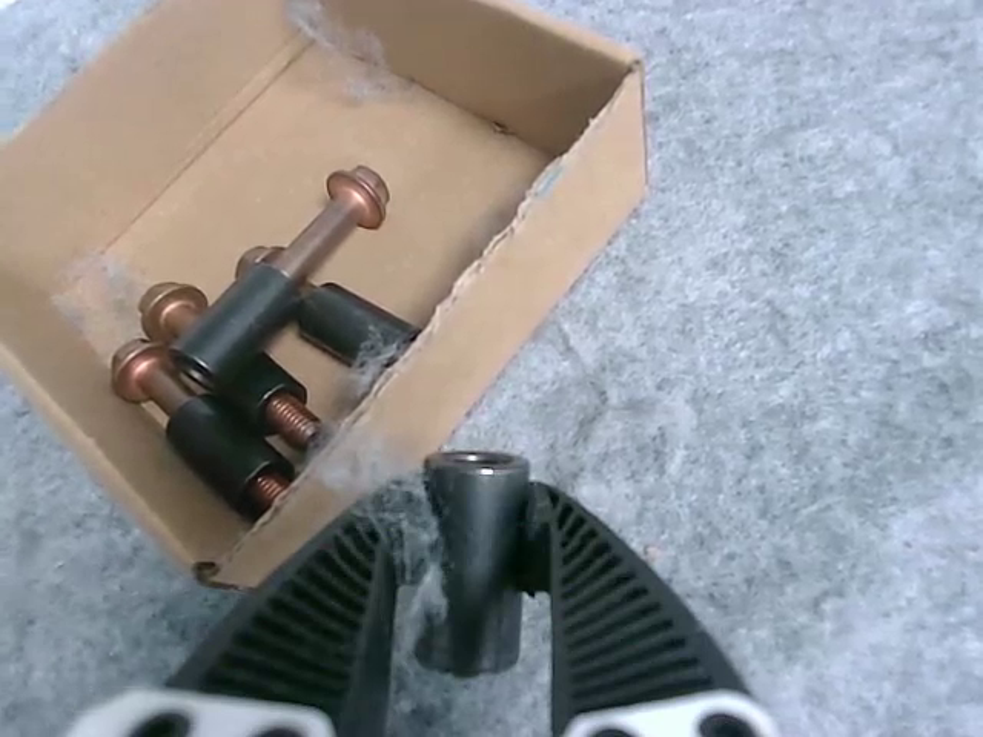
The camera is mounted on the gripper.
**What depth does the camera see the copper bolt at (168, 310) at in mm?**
212 millimetres

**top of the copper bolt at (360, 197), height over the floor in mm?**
23 millimetres

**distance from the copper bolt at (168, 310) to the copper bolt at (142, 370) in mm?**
20 millimetres

